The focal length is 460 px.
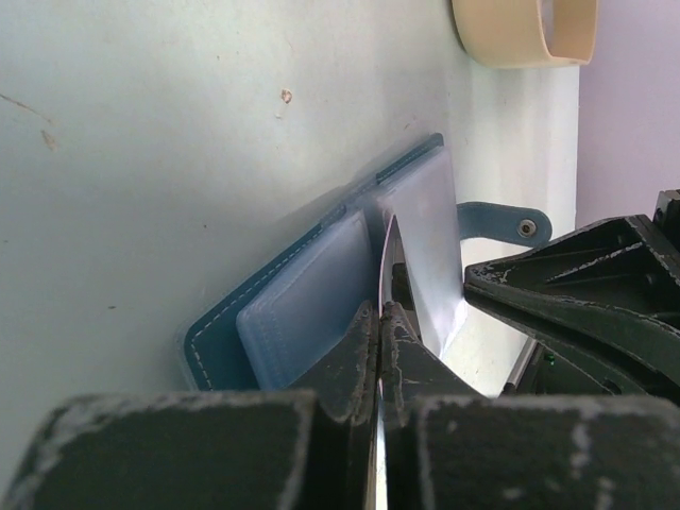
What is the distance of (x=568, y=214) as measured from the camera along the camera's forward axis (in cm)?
54.3

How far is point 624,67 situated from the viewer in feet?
1.795

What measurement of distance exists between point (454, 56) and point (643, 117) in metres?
0.476

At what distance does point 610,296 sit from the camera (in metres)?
0.181

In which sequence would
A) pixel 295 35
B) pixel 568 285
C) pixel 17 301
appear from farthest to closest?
pixel 568 285, pixel 295 35, pixel 17 301

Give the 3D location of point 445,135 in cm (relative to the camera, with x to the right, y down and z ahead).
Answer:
(5.4, -6.1, 22.8)

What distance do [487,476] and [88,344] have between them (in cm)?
9.2

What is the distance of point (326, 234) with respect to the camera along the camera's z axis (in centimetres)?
14.0

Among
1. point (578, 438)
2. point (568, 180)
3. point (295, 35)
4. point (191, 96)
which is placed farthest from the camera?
point (568, 180)

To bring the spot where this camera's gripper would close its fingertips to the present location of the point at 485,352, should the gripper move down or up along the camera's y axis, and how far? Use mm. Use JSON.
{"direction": "down", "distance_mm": 50}

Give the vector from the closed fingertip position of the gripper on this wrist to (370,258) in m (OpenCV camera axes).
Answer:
(-0.003, -0.017, 0.009)

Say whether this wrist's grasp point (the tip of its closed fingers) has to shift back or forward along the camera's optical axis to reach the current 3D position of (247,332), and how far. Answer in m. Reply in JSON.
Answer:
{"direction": "back", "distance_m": 0.035}

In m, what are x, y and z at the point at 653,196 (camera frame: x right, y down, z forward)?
(0.432, -0.082, 0.585)

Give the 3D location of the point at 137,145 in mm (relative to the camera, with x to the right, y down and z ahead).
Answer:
(-43, -24, 103)

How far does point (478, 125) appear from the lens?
266 mm

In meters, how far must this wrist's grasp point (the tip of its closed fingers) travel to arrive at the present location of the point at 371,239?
0.025

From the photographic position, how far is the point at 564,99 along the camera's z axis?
464 millimetres

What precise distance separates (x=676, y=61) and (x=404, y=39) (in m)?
0.524

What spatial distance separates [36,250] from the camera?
89mm

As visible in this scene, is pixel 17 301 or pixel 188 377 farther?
pixel 188 377

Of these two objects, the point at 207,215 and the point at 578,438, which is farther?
the point at 207,215

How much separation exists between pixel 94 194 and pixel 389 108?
0.121 meters

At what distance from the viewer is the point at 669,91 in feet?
1.735

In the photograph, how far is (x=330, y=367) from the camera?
9.2cm

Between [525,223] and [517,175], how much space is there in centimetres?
14.3

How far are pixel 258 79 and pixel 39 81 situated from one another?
0.054 m

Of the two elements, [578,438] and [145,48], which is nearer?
[578,438]
